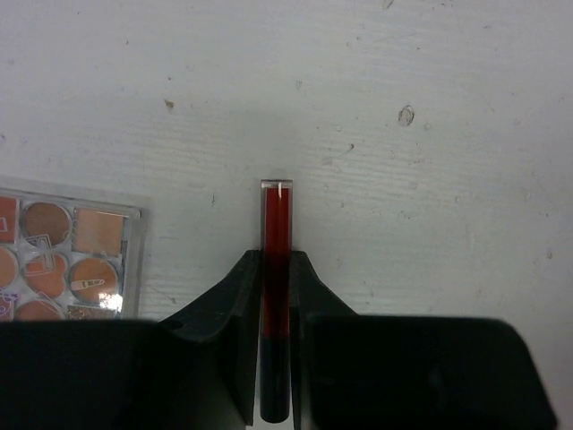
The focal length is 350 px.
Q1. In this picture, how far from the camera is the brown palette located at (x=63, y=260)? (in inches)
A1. Roughly 6 in from the viewpoint.

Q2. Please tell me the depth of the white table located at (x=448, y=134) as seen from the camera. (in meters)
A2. Roughly 0.15 m from the viewpoint.

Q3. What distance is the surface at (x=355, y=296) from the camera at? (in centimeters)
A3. Roughly 15 cm.

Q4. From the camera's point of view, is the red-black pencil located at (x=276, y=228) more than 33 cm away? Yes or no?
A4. No.

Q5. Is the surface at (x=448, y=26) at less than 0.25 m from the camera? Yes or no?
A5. Yes.

